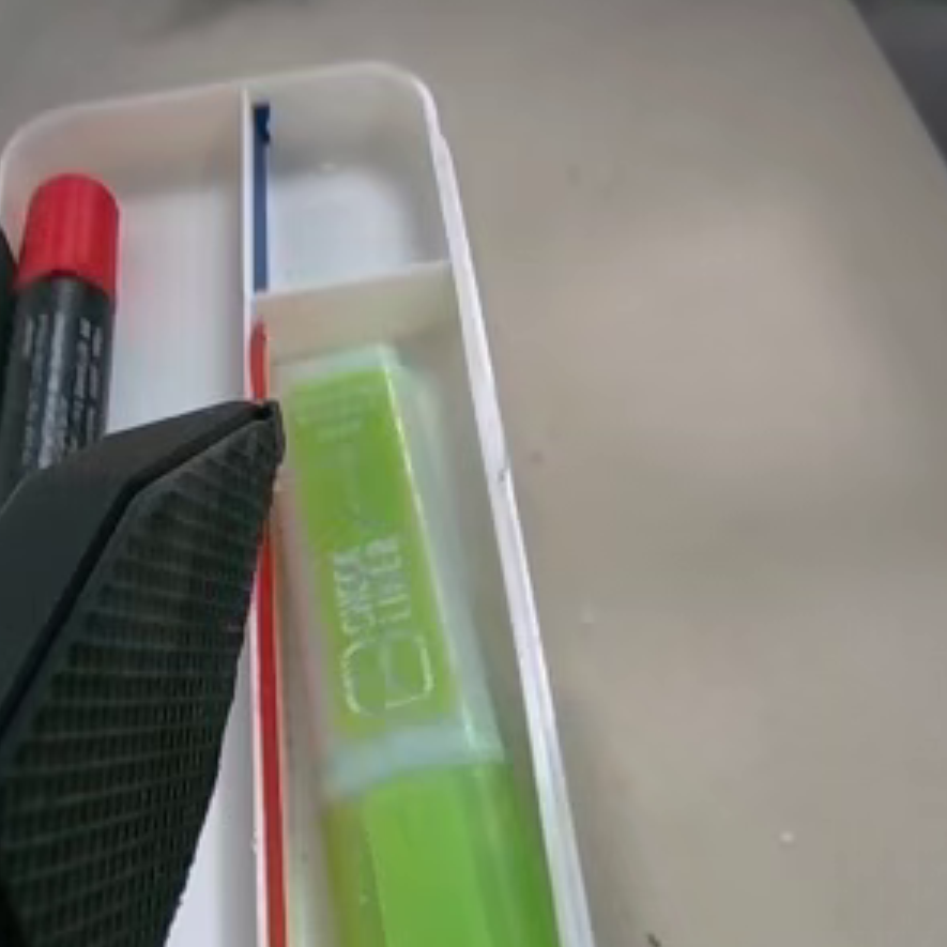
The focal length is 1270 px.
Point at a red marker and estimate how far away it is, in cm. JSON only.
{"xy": [56, 351], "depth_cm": 21.5}
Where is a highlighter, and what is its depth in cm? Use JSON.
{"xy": [409, 788], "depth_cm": 16.5}
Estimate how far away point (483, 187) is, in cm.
25.7
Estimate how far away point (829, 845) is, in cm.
17.4
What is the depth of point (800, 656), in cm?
19.2
